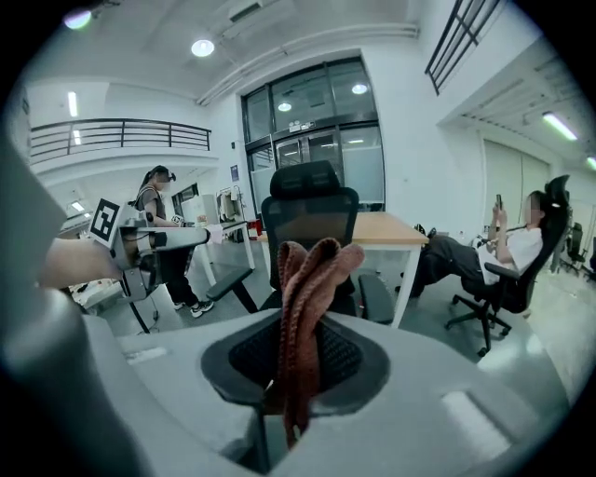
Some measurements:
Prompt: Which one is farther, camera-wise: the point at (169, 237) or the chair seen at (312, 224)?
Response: The chair seen at (312, 224)

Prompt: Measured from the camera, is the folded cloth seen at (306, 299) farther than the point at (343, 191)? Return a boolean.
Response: False

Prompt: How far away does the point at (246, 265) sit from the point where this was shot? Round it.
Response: 2.2 m

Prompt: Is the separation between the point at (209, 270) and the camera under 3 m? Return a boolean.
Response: True

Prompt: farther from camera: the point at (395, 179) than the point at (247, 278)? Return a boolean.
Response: True

